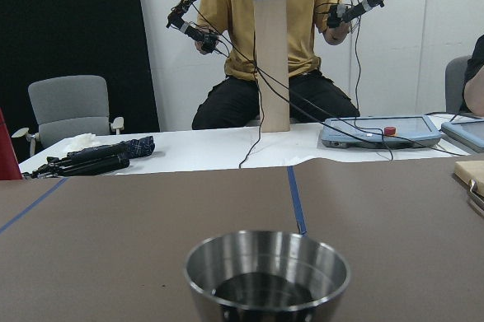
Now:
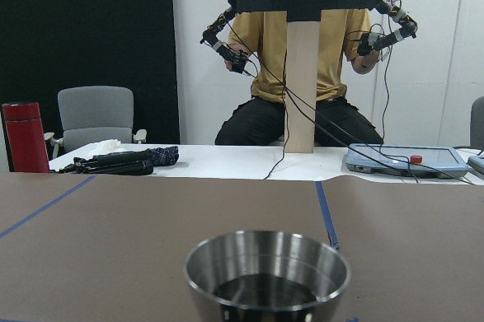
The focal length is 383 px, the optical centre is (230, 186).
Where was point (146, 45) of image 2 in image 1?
[114, 30]
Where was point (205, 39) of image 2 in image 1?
[171, 23]
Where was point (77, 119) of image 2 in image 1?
[50, 112]
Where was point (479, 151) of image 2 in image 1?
[452, 116]
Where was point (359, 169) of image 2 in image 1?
[334, 144]
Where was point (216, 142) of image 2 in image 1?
[193, 126]
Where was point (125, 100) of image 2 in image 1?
[99, 89]
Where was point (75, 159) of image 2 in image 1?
[48, 159]
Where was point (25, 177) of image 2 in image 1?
out of view
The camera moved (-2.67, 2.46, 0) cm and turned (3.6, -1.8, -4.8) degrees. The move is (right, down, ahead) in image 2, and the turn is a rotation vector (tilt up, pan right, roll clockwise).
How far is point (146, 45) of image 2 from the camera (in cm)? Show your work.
In image 1: (114, 30)
Lens distortion: small
With the camera's turn undone = (114, 30) rotated by (-3.6, 1.8, 4.8) degrees = (142, 50)
Disparity in y = 50 − 45 = 5 px, too small to triangulate
Depth by eye ≈ 224.3 cm
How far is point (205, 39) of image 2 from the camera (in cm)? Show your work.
In image 1: (171, 23)
Lens distortion: small
With the camera's turn undone = (171, 23) rotated by (-3.6, 1.8, 4.8) degrees = (197, 48)
Disparity in y = 48 − 39 = 9 px, too small to triangulate
Depth by eye ≈ 126.9 cm
